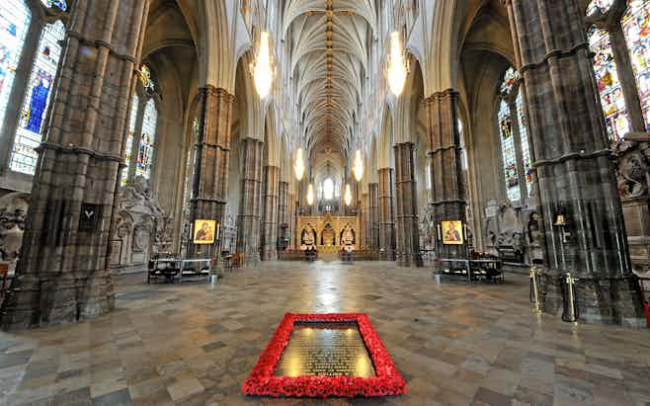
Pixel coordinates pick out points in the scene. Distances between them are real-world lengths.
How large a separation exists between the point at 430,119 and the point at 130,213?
53.7ft

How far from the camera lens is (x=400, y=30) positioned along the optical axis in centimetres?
1673

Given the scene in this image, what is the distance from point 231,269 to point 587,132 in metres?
13.9

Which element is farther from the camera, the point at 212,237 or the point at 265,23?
the point at 265,23

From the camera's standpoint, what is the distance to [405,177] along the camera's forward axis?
52.5 feet

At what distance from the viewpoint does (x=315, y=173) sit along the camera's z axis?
53.9 meters

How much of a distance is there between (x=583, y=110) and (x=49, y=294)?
11182 mm

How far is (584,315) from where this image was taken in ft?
14.8

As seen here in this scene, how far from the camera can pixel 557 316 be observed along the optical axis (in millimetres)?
4730

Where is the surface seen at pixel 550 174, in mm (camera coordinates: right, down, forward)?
(5060, -642, 5457)

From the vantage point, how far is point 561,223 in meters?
5.08

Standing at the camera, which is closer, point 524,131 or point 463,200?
point 463,200

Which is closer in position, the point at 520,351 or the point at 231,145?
the point at 520,351

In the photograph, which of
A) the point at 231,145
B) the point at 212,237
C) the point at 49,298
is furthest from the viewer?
the point at 231,145

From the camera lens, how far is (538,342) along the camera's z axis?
342cm

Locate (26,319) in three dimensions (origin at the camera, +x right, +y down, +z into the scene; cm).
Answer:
(-508, 198, 414)

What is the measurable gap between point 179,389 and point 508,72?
23.7 metres

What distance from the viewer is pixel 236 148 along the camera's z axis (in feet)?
87.0

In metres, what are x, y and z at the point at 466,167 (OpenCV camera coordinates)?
(11.68, -2.93, 20.06)

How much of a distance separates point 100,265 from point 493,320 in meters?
7.85

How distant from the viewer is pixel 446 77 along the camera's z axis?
37.6 feet

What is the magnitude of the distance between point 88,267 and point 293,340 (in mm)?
4682

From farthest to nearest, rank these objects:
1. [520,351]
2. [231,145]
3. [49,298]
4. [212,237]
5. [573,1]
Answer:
[231,145] > [212,237] > [573,1] > [49,298] > [520,351]
